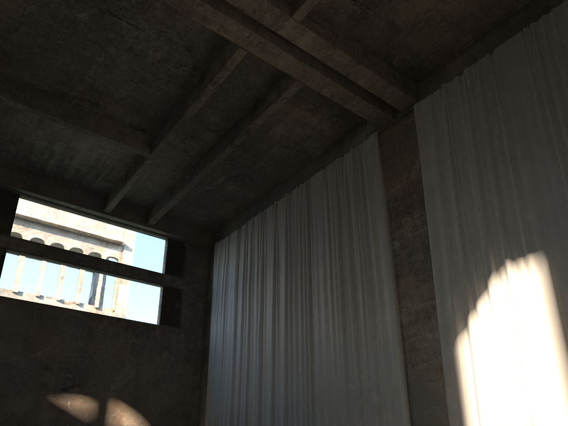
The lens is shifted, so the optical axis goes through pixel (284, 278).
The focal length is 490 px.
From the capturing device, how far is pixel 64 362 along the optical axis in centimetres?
1367

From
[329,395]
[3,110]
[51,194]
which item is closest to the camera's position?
[329,395]

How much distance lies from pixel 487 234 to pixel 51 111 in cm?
985

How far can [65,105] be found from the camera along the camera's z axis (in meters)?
11.6

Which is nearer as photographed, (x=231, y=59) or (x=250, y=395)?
(x=231, y=59)

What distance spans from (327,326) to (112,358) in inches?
276

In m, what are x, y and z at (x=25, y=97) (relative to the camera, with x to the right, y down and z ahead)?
(-5.83, -4.10, 11.01)

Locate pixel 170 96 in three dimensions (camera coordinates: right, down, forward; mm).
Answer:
(-2661, -4272, 11433)

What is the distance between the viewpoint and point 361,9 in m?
9.27

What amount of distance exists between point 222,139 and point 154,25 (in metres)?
3.51

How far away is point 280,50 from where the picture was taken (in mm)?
9498

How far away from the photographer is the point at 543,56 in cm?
842

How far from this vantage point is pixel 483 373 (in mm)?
8011

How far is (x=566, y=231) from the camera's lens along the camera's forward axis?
24.4 ft

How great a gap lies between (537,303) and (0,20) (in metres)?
11.1

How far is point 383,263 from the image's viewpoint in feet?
34.1

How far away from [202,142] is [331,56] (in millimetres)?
4657

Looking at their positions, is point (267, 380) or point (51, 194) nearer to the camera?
point (267, 380)

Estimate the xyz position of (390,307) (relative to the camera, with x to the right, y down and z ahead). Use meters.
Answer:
(2.17, 0.58, 9.92)

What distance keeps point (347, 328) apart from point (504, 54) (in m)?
6.20

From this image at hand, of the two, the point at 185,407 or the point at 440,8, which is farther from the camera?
the point at 185,407

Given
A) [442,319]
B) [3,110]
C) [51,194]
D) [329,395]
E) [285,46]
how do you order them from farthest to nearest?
[51,194] → [3,110] → [329,395] → [285,46] → [442,319]

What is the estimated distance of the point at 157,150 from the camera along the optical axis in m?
12.4
